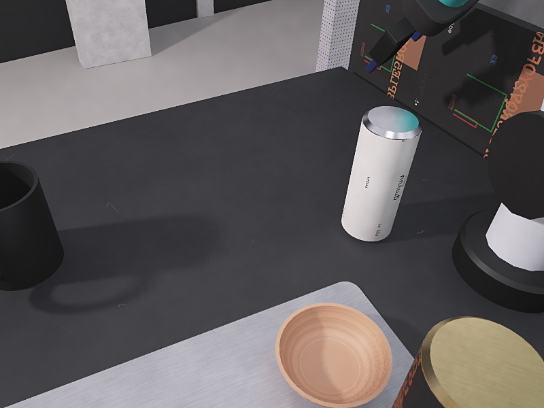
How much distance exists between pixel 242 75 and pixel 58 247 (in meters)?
1.962

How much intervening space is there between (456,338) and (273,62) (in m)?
2.284

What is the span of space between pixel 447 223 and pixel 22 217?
1.373ft

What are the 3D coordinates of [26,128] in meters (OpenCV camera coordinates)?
(-0.961, -0.297, 1.845)

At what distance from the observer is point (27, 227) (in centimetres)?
39.0

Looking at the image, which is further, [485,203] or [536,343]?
[485,203]

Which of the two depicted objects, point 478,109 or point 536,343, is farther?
point 478,109

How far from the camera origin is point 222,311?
41.5 centimetres

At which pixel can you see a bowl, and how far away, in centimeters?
(333,355), 38.2 centimeters

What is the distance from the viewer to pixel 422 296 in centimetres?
44.0

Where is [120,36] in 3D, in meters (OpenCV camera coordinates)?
(-0.720, -0.798, 2.239)

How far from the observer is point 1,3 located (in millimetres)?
2113

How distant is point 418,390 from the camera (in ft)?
0.890

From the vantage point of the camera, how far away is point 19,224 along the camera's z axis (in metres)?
0.382

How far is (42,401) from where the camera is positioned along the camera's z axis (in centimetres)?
34.6

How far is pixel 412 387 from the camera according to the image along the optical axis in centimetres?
28.1

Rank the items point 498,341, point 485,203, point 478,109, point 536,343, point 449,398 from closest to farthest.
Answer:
point 449,398 → point 498,341 → point 536,343 → point 485,203 → point 478,109

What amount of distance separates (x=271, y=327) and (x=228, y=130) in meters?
0.315

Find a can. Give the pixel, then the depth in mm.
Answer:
(379, 171), 426 mm
